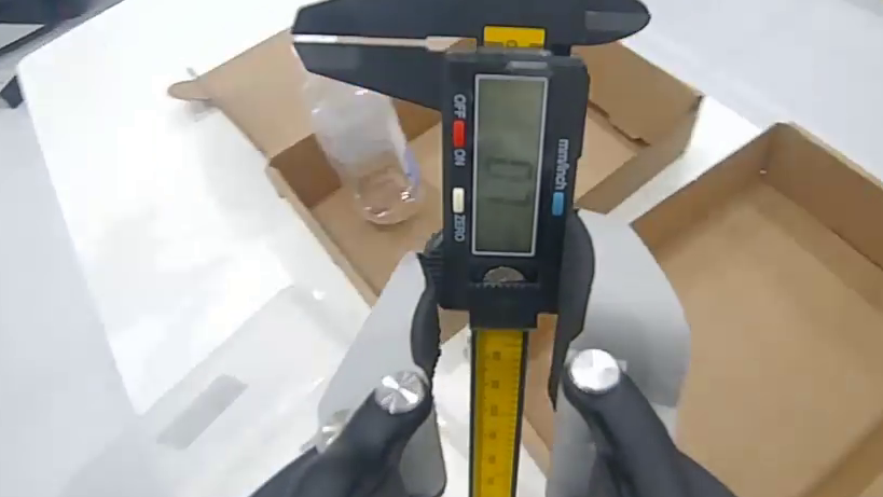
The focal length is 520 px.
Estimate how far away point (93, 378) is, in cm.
123.4
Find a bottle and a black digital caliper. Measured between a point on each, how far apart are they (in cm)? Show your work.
Bottle: at (355, 124), depth ~ 36.7 cm
Black digital caliper: at (508, 100), depth ~ 10.4 cm
Difference across the image ~ 12.6 cm
Depth difference = 36.7 - 10.4 = 26.3 cm
Straight-line distance = sqrt(difference across the image**2 + depth difference**2) = sqrt(12.6**2 + 26.3**2) = 29.2 cm
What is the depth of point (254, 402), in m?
0.382
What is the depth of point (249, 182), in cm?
52.6
